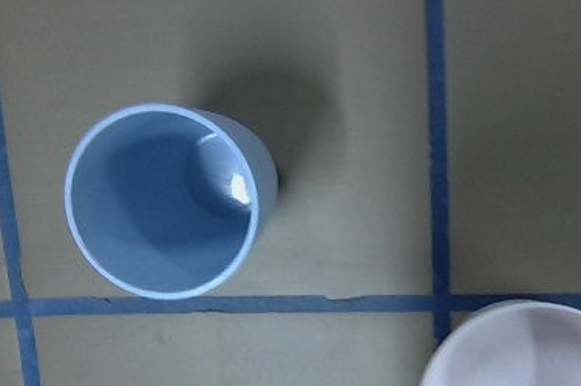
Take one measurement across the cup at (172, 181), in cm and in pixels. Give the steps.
True span ~ 8.7 cm
Edges: (120, 286), (208, 111)
Span in pixels = sqrt((208 - 120)**2 + (286 - 111)**2) = 196 px
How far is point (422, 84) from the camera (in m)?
0.392
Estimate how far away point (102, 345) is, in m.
0.434
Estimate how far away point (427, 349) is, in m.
0.426
